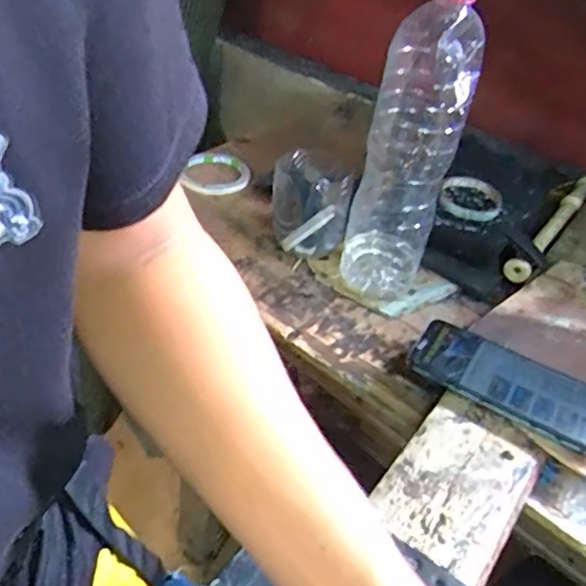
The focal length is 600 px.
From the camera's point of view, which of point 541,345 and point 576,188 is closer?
point 541,345

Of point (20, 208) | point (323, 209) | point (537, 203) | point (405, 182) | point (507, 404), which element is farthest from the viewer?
point (537, 203)

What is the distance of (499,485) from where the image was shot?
0.481m

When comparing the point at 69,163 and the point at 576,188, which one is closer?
the point at 69,163

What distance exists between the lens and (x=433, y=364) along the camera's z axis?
538 mm

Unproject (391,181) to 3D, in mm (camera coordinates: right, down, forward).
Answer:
(100, -113, 605)

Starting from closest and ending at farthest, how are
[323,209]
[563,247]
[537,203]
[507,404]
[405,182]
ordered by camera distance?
[507,404] < [405,182] < [323,209] < [563,247] < [537,203]

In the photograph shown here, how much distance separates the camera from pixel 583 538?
0.487 m

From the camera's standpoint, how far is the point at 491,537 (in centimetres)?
44.9

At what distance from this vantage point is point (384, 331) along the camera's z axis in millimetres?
633

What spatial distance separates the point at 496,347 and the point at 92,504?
0.378 m

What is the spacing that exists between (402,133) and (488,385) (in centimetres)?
26.7

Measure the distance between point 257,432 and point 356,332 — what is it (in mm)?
331

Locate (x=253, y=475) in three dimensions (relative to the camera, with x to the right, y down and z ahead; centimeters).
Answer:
(-2.1, 9.4, 31.2)

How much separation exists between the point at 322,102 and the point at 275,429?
3.032 ft

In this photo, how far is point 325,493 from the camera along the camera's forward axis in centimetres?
30.9

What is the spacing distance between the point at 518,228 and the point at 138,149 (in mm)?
590

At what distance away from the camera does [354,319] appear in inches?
25.32

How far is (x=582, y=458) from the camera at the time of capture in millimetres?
491

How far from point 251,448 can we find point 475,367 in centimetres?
29.5

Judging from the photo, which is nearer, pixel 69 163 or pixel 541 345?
pixel 69 163

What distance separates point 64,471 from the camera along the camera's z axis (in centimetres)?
38.3

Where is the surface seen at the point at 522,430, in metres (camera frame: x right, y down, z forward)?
(0.194, 0.116, 0.512)
